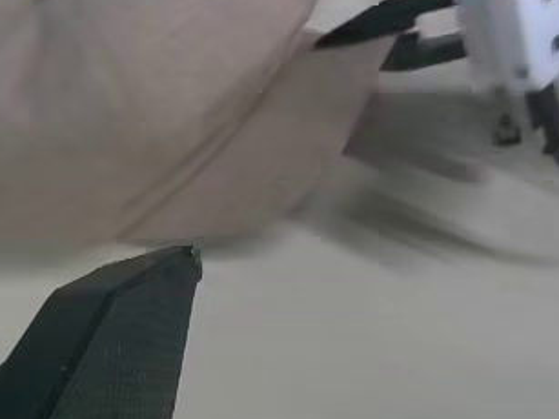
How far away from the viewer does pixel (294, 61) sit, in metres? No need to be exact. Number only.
0.39
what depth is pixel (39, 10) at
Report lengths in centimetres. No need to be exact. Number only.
35
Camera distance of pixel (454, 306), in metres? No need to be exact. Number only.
0.31
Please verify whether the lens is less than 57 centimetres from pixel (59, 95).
yes
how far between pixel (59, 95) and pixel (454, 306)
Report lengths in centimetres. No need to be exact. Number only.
19
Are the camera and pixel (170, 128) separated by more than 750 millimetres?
no
